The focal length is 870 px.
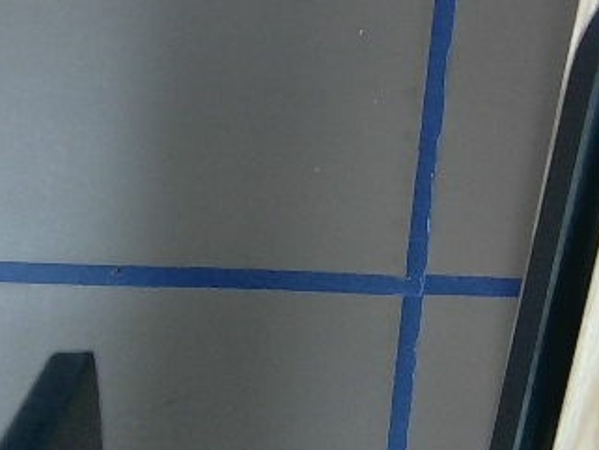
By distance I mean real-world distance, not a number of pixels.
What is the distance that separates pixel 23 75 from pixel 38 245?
7.7cm

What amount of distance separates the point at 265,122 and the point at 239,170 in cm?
2.5

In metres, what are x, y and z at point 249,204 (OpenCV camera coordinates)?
(-0.023, -0.010, 0.399)

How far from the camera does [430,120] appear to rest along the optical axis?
15.60 inches

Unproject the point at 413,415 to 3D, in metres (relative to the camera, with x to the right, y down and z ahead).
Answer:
(0.056, 0.093, 0.435)

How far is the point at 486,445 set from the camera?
443mm

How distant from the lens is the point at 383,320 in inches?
16.54

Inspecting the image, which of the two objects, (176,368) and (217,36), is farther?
(176,368)

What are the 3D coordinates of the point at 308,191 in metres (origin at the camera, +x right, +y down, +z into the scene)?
(0.004, -0.016, 0.400)

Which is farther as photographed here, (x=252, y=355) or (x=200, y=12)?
(x=252, y=355)

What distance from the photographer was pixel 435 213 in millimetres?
408

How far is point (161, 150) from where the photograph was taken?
389 millimetres

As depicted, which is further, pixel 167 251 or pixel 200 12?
pixel 167 251

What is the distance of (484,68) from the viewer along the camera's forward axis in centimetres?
39.2

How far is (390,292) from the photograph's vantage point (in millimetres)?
417

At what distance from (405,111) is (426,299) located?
0.300ft

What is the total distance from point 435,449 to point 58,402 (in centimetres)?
34.1

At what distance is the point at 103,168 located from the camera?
0.39m

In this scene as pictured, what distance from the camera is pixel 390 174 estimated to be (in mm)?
401

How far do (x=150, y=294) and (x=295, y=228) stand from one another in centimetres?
7.4

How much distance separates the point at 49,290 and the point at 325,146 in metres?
0.14
